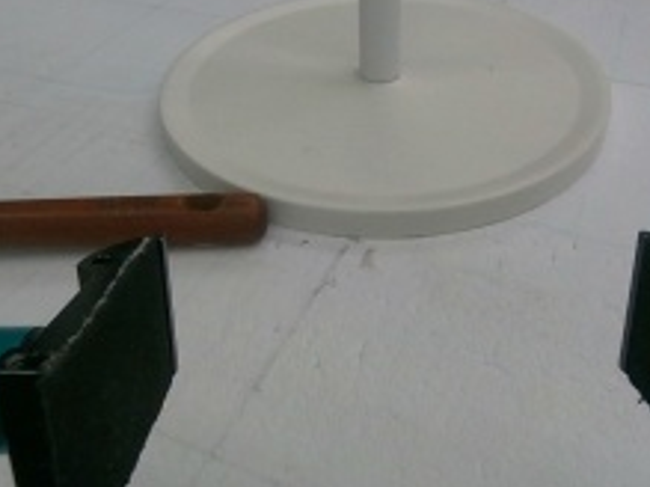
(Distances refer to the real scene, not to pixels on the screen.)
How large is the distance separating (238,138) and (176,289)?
2.98 inches

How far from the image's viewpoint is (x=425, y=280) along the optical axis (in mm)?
217

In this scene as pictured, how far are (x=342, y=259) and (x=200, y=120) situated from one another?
9.8cm

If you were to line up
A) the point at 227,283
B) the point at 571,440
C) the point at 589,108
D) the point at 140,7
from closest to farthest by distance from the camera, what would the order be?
the point at 571,440, the point at 227,283, the point at 589,108, the point at 140,7

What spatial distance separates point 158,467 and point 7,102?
233 millimetres

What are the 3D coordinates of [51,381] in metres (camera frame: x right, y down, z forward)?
(-0.029, 0.014, 0.067)

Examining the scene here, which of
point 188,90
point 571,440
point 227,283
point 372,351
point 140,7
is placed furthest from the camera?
point 140,7

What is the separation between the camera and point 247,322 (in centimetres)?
20.7

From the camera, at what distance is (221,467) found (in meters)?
0.169

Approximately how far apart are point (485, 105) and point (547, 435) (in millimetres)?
155

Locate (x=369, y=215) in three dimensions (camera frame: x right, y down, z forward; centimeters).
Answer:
(1.6, -1.0, 22.9)

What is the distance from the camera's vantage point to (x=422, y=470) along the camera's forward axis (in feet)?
0.543

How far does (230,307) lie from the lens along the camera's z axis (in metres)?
0.212

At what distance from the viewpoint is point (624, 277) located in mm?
214

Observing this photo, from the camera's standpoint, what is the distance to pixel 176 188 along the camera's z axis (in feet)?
0.860

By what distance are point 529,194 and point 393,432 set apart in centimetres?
11.1

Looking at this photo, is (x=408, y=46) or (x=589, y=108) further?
(x=408, y=46)

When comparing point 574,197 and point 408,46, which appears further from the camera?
point 408,46

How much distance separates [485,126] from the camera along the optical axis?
0.266 meters

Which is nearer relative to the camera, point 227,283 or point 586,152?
point 227,283

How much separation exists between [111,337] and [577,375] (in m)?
0.146

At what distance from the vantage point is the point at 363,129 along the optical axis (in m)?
0.266

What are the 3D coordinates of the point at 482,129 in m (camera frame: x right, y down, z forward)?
(0.065, -0.047, 0.264)
